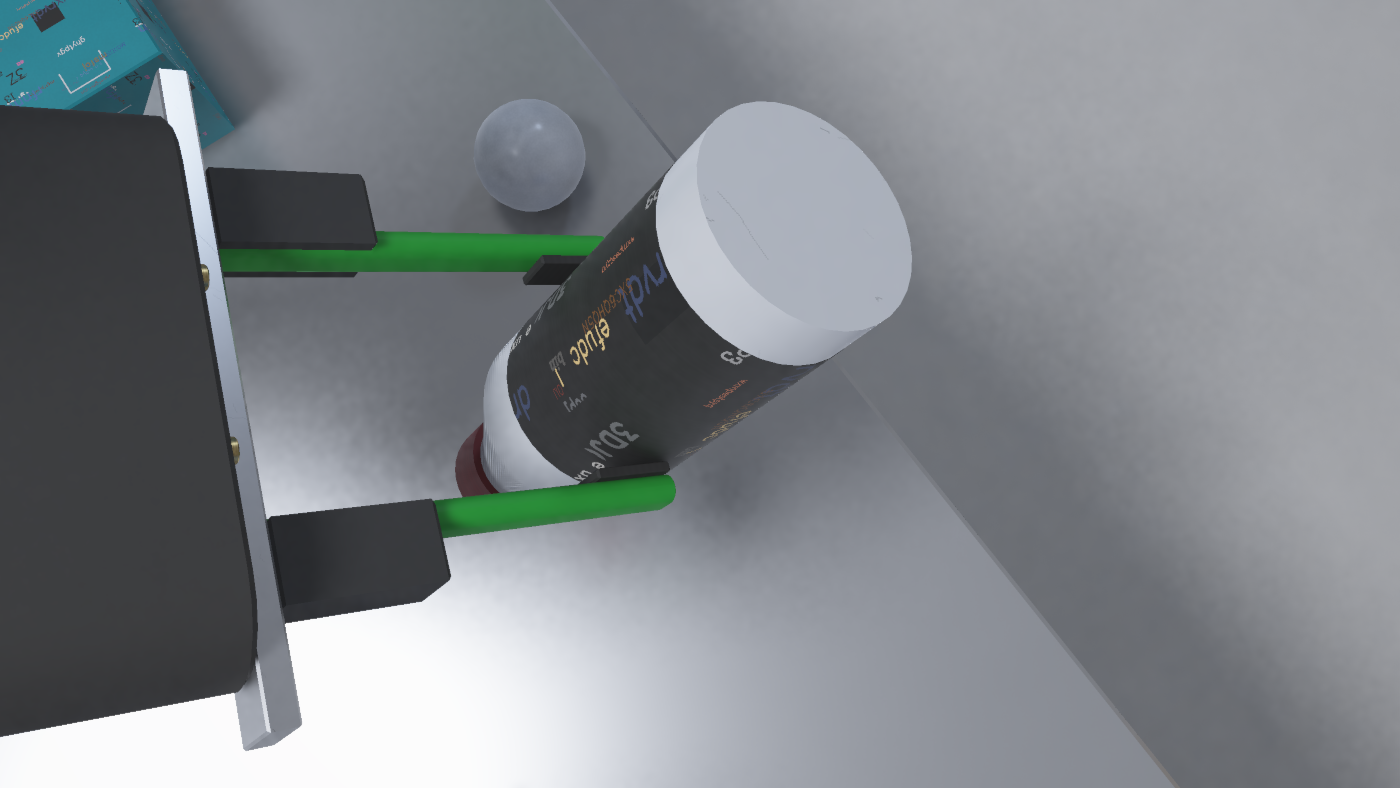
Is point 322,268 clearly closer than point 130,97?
Yes

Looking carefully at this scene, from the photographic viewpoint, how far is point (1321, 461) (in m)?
1.10

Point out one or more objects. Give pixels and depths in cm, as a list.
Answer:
- bottle (696,305): 22.6 cm

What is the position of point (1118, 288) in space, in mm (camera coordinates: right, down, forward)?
(383, -97, 1134)

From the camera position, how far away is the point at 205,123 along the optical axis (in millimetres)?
489

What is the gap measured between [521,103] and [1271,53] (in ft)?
3.15

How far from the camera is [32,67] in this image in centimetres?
43.7

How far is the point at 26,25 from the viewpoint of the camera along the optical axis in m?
0.44

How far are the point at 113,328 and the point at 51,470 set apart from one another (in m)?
0.03

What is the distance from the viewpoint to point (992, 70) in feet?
3.85

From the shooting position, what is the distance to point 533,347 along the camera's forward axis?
0.27 metres

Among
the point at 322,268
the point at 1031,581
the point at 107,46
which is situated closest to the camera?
the point at 322,268

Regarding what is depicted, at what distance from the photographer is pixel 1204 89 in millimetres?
1170

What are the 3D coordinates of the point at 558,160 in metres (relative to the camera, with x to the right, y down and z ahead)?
(-0.053, -0.087, 0.464)

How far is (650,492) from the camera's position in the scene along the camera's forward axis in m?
0.27

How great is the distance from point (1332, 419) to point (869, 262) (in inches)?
40.40

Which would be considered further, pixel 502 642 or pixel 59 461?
pixel 502 642

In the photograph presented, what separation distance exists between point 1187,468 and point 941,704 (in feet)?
2.40
